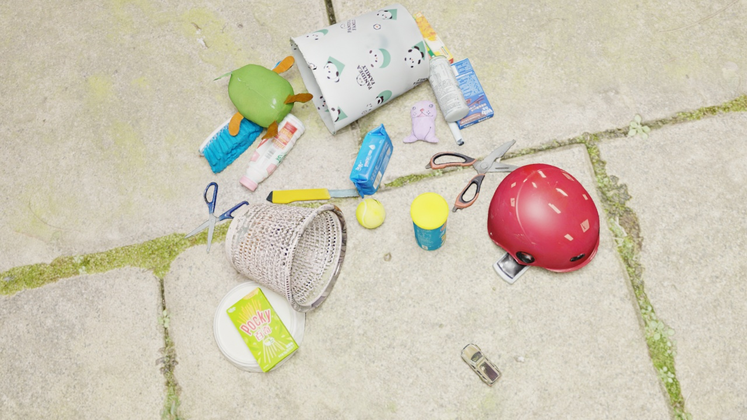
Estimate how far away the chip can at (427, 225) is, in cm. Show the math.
Opposite edges: (429, 192), (429, 250)
Real size parallel to the image plane: about 11.7 cm
Apparent size = 250 - 192 = 58 px
Focal length: about 540 px
Distance from the camera = focal length * real size / apparent size = 540 * 11.7 / 58 = 108.9 cm
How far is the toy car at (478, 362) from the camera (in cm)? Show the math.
Opposite edges: (464, 346), (496, 381)
Real size parallel to the image plane: about 9.5 cm
Apparent size = sqrt((496 - 464)^2 + (381 - 346)^2) = 47 px
Distance from the camera = focal length * real size / apparent size = 540 * 9.5 / 47 = 109.1 cm
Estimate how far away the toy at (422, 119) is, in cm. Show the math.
Opposite edges: (427, 100), (427, 142)
Real size parallel to the image plane: about 9.6 cm
Apparent size = 142 - 100 = 42 px
Distance from the camera = focal length * real size / apparent size = 540 * 9.6 / 42 = 123.4 cm
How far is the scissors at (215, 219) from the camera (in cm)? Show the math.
Opposite edges: (217, 184), (185, 238)
Real size parallel to the image plane: about 14.7 cm
Apparent size = sqrt((217 - 185)^2 + (238 - 184)^2) = 63 px
Distance from the camera = focal length * real size / apparent size = 540 * 14.7 / 63 = 126.0 cm
